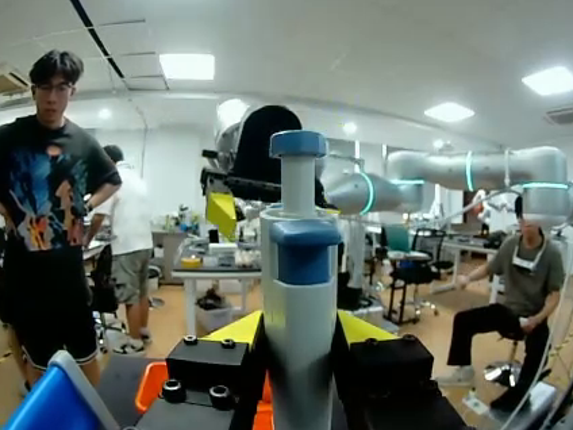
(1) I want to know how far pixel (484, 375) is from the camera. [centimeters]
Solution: Looks like 147.2 centimeters.
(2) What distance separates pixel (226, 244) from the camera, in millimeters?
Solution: Roughly 2135 millimeters from the viewpoint.
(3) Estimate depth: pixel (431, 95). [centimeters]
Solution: Its depth is about 326.5 centimeters.
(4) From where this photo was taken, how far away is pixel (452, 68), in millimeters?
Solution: Pixel (452, 68) sits about 2406 millimeters away.
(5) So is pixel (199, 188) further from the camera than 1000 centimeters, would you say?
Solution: no
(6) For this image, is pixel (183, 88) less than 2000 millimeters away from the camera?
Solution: no
